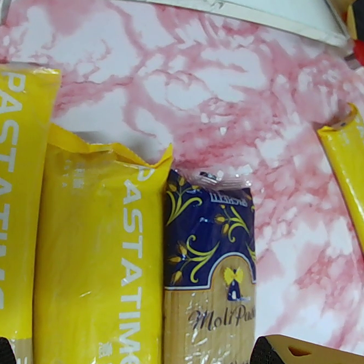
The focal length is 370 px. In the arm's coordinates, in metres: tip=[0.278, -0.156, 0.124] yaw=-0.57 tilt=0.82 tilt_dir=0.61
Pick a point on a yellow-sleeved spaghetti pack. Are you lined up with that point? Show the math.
Yellow-sleeved spaghetti pack: pixel (98, 265)
Where the gripper would land if it went straight down: (38, 311)
Error right in the image: about 0.030 m
Error up in the image: about 0.025 m
Image right, in the arm's axes = (cos(yaw), sin(yaw)) = (cos(-0.57), sin(-0.57)) = (0.842, -0.540)
Image up, in the arm's axes = (-sin(yaw), cos(yaw)) = (0.540, 0.842)
Move = error right * image right + error up * image up = 0.030 * (0.842, -0.540) + 0.025 * (0.540, 0.842) = (0.039, 0.005) m
Target = tip + move = (0.278, -0.156) + (0.039, 0.005) = (0.317, -0.151) m
Distance to move = sqrt(0.039^2 + 0.005^2) = 0.039 m
Lined up (within 0.02 m)? 0.039 >= 0.02, so no
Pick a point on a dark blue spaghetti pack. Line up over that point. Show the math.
Dark blue spaghetti pack: pixel (211, 245)
Where the gripper would land if it went straight down: (38, 311)
Error right in the image: about 0.102 m
Error up in the image: about 0.038 m
Image right, in the arm's axes = (cos(yaw), sin(yaw)) = (cos(-0.57), sin(-0.57)) = (0.842, -0.540)
Image up, in the arm's axes = (-sin(yaw), cos(yaw)) = (0.540, 0.842)
Move = error right * image right + error up * image up = 0.102 * (0.842, -0.540) + 0.038 * (0.540, 0.842) = (0.106, -0.023) m
Target = tip + move = (0.278, -0.156) + (0.106, -0.023) = (0.384, -0.179) m
Distance to move = sqrt(0.106^2 + (-0.023)^2) = 0.108 m
Lined up already (within 0.02 m)? 0.108 >= 0.02, so no
